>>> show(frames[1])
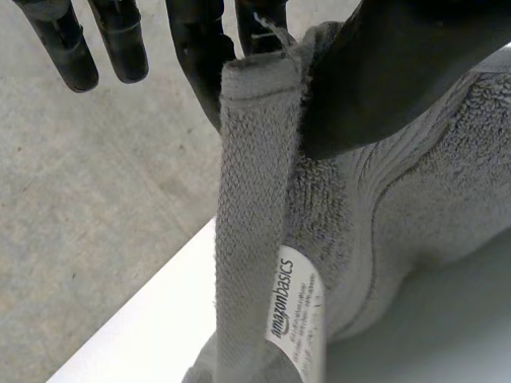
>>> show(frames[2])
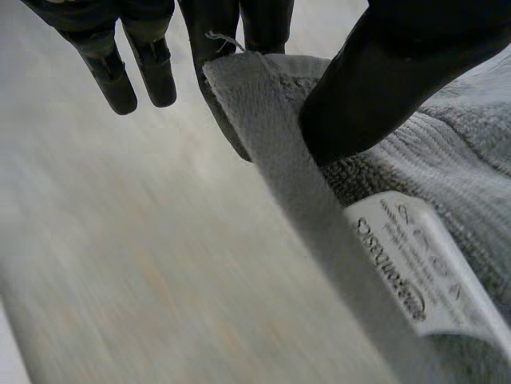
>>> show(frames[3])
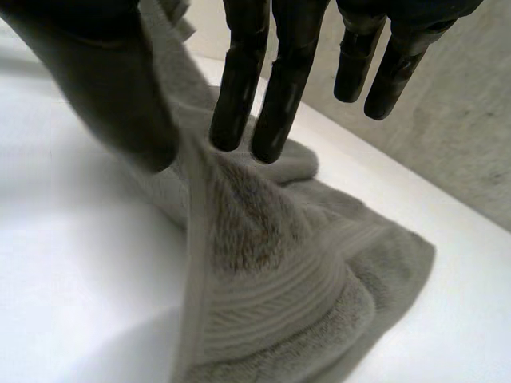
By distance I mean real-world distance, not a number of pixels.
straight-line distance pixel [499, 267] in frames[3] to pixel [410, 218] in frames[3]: 6 inches
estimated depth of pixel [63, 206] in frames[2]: 24 inches
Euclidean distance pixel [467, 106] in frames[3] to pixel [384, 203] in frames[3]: 11 inches
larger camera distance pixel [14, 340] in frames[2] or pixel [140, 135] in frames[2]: pixel [140, 135] in frames[2]
